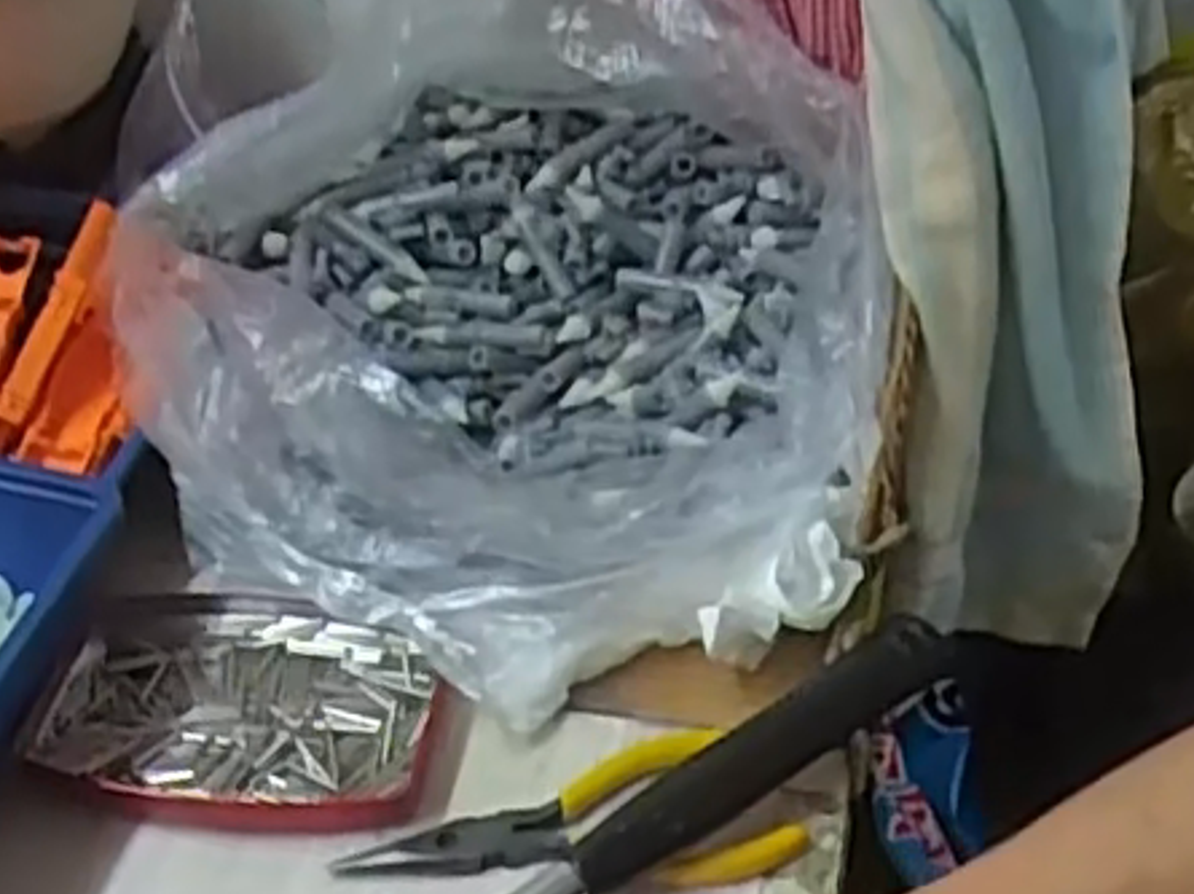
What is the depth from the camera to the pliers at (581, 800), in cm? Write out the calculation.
Opposite edges: (335, 861), (794, 861)
Real span across the line of sight ≈ 12.6 cm
Span in the image = 794 - 335 = 459 px
Focal length ≈ 1500 px
Depth = focal length * real span / span in the image = 1500 * 12.6 / 459 = 41.2 cm
